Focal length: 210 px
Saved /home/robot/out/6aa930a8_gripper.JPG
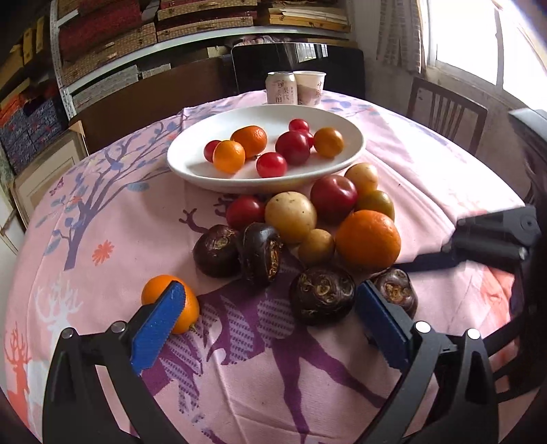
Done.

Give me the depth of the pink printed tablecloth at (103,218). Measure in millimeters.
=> Looks like 208 mm.
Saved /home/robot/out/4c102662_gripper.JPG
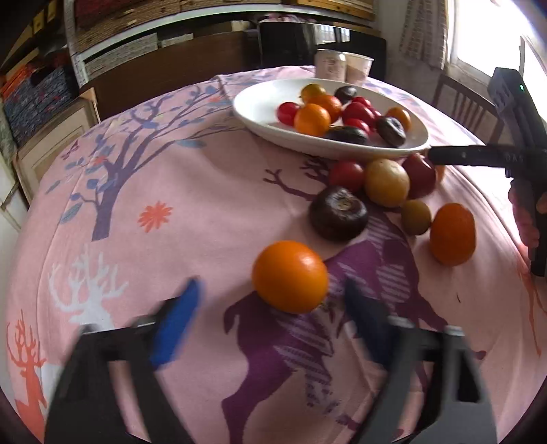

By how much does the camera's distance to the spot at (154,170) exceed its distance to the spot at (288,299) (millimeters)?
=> It's 101 mm farther away.
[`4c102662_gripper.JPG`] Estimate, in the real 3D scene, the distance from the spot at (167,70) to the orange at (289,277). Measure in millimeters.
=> Looks like 1110 mm.
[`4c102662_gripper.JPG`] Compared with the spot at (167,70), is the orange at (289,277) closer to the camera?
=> Yes
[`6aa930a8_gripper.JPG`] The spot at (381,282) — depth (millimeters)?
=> The camera is 115 mm from the spot at (381,282).
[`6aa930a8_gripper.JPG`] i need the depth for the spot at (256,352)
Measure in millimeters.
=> 113 mm or so.
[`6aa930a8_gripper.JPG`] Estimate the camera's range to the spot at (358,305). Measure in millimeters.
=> 100 mm.
